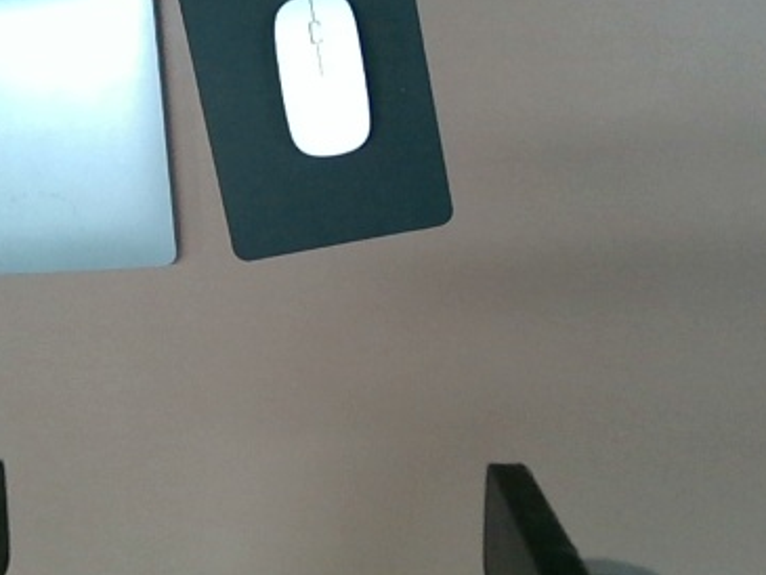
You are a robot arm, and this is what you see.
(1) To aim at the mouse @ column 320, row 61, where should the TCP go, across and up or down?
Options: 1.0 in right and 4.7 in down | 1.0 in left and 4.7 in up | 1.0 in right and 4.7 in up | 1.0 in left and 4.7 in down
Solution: 1.0 in right and 4.7 in up
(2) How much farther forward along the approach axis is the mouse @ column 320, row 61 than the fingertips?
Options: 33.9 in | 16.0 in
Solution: 16.0 in
